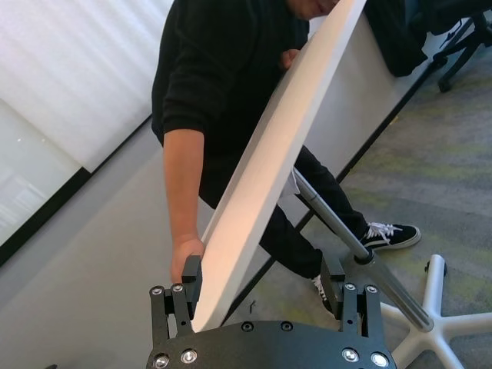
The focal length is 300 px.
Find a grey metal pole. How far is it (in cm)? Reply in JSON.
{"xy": [374, 268], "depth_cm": 65.0}
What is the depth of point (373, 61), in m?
1.75
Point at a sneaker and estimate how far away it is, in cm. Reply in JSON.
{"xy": [381, 236], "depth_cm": 119.4}
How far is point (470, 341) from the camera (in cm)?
82.6
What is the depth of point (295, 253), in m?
1.14
